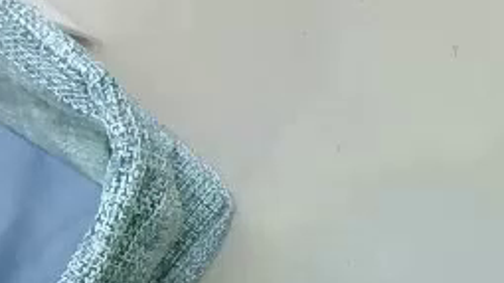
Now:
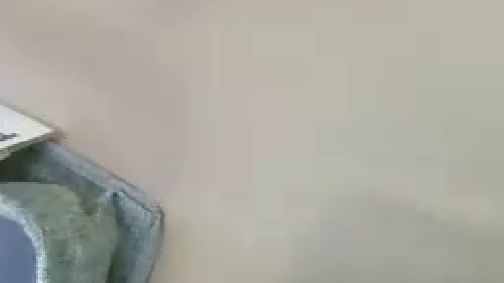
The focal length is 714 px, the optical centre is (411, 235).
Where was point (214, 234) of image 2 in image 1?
[312, 259]
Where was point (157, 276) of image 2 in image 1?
out of view
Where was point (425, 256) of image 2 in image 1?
out of view
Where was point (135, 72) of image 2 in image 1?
out of view
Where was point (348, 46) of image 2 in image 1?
out of view
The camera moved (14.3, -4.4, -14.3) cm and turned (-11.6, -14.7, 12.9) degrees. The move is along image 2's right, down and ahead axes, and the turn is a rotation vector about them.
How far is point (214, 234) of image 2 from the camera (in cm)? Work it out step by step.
Match in image 1: (312, 259)
Lens distortion: too large to triangulate
Depth by eye ≈ 40.6 cm
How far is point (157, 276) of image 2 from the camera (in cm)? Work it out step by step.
Match in image 1: out of view, so can't triangulate
Depth by eye ≈ 41.2 cm
